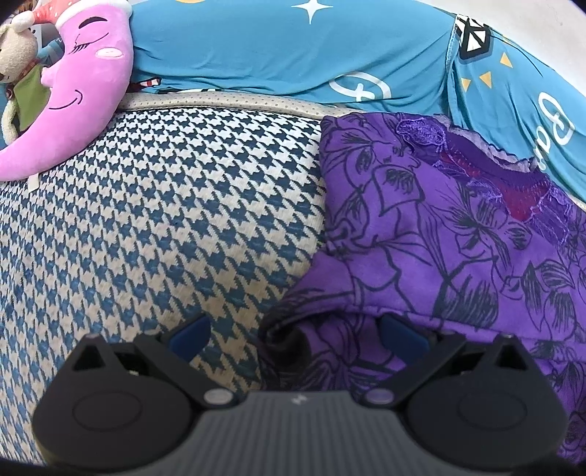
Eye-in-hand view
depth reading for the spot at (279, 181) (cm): 23
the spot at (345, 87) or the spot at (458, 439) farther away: spot at (345, 87)
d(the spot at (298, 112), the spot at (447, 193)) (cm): 20
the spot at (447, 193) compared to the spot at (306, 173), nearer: spot at (447, 193)
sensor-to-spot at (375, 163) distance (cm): 19
